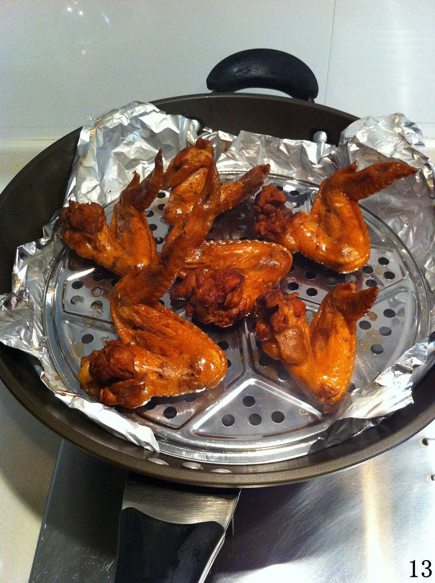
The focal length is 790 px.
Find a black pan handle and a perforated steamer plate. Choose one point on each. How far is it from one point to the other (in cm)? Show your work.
Black pan handle: at (264, 74), depth ~ 65.7 cm
Perforated steamer plate: at (251, 374), depth ~ 54.5 cm
Offset across the image ~ 23.9 cm
Depth offset = 65.7 - 54.5 = 11.2 cm
Total distance = sqrt(offset across the image**2 + depth offset**2) = sqrt(23.9**2 + 11.2**2) = 26.4 cm
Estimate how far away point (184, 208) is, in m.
0.618
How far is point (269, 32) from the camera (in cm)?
81.8
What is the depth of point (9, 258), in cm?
60.1
